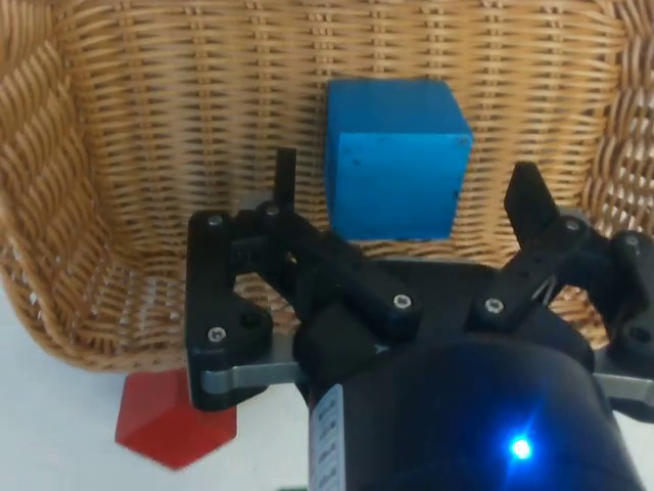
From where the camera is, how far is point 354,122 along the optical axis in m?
0.24

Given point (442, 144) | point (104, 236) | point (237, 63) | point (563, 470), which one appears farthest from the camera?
point (104, 236)

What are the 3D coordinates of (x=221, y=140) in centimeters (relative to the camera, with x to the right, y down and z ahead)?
(-4.9, -5.2, 28.2)

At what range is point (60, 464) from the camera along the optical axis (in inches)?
17.38

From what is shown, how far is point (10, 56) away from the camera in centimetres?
22.4

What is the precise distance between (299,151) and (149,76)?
0.07 meters

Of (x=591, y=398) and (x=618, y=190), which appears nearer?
(x=591, y=398)

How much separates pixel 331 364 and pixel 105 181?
198mm

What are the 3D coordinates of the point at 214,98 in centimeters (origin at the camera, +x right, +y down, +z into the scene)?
(-5.0, -6.8, 26.9)

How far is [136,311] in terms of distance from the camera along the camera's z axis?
0.991 feet

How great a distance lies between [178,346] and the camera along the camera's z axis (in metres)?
0.29

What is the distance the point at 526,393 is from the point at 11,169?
204mm

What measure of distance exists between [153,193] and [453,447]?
22.7 centimetres

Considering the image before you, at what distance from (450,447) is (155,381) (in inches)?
11.58

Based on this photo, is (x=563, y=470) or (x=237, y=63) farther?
(x=237, y=63)

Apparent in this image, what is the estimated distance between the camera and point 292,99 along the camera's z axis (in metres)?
0.27

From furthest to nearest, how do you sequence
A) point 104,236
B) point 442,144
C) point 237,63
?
point 104,236 → point 237,63 → point 442,144

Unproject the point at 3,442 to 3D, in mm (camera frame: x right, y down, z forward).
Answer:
(-218, 124, 419)

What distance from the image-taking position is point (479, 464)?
0.10 metres

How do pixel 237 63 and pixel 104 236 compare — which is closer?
pixel 237 63

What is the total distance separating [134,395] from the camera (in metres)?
0.37

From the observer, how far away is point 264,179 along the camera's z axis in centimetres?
29.7
